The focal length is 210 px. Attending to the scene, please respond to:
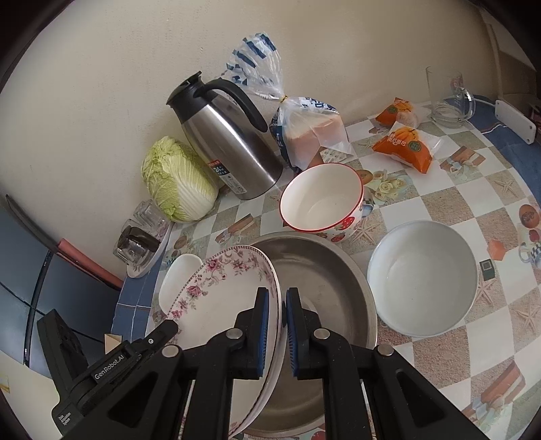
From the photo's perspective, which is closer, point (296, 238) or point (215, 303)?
point (215, 303)

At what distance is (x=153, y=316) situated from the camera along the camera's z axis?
0.400 m

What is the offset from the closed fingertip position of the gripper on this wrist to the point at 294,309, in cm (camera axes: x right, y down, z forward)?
(0.9, -0.2, -3.3)

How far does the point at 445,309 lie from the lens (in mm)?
148

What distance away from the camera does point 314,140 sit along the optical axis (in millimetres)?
299

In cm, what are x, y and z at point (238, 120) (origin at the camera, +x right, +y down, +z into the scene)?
(-6.5, -21.5, 33.0)

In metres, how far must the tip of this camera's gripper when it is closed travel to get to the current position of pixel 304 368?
0.067

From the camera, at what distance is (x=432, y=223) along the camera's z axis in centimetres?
16.5

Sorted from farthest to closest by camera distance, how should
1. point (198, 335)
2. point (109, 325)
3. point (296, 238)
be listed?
point (109, 325), point (296, 238), point (198, 335)

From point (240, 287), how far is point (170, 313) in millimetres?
100

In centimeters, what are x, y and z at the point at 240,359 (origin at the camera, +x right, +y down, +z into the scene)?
(-1.3, 4.6, 6.8)

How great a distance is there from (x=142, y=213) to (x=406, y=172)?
678 millimetres

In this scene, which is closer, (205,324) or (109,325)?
(205,324)

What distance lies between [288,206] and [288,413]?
25.9 centimetres

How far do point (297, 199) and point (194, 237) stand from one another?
0.945 feet

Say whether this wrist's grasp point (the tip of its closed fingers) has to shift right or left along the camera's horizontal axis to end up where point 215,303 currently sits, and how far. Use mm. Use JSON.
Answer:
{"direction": "left", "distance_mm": 62}

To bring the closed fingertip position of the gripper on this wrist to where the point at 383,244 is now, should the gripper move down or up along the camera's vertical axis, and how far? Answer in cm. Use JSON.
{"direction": "up", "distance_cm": 3.0}

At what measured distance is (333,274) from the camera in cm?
20.7

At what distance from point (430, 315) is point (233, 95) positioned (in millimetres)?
390

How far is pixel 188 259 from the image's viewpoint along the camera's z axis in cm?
33.9

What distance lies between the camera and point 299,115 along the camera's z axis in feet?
0.959

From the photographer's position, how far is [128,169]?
52.5cm

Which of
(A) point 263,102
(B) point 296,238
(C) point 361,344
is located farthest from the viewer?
(A) point 263,102

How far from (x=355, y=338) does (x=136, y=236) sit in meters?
0.554

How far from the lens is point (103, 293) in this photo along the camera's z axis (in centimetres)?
109.5

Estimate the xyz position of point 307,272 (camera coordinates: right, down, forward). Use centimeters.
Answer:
(3.7, 3.9, 23.2)

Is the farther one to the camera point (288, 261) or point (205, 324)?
point (288, 261)
